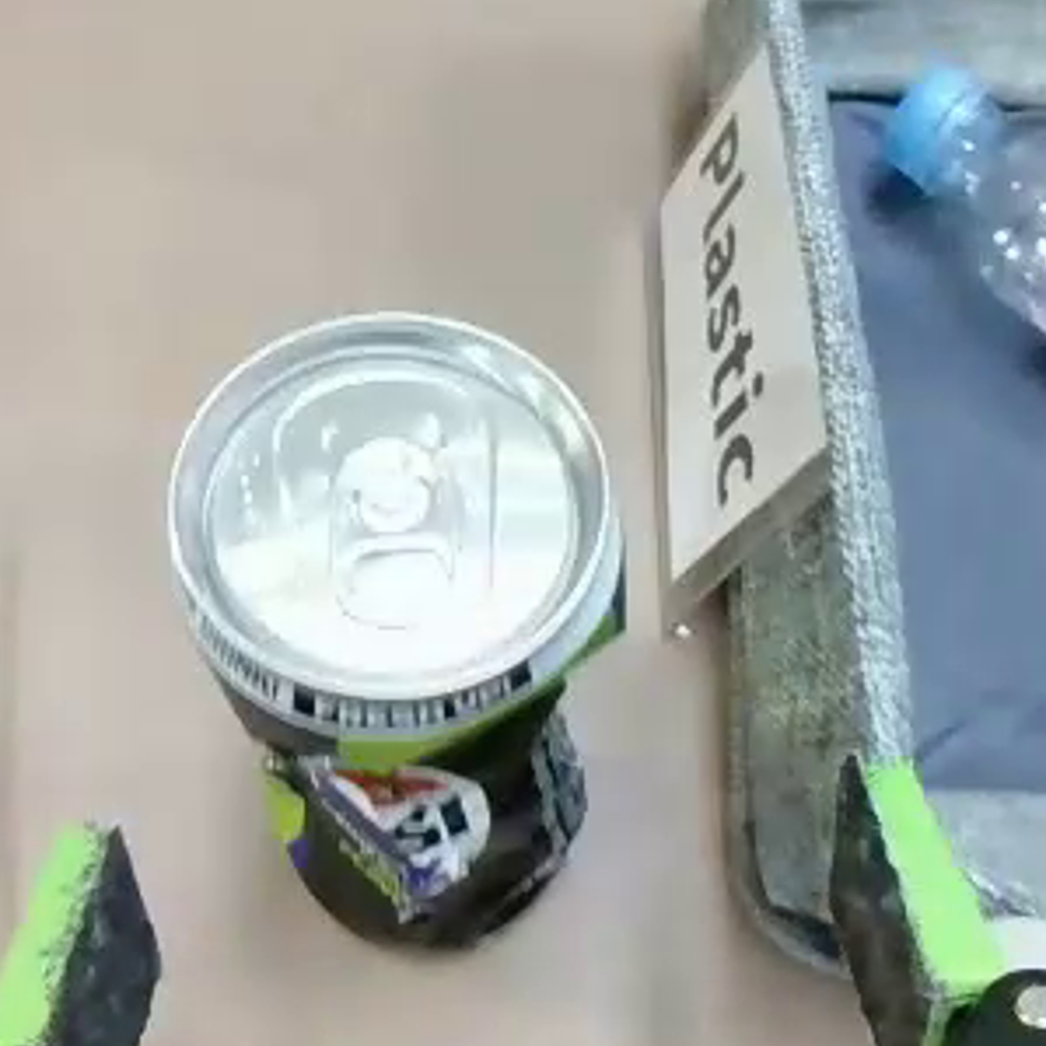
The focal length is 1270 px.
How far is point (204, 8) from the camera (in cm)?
38.4
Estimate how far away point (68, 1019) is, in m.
0.112
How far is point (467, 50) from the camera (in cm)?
37.3
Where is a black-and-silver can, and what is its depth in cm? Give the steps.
Location: (393, 509)
Opposite edges: (217, 677), (621, 576)
Size in pixels = sqrt((621 - 217)^2 + (677 - 576)^2) = 416 px
Real size: about 4.9 cm
Distance from the camera = focal length * real size / size in pixels = 1270 * 4.9 / 416 = 15.0 cm
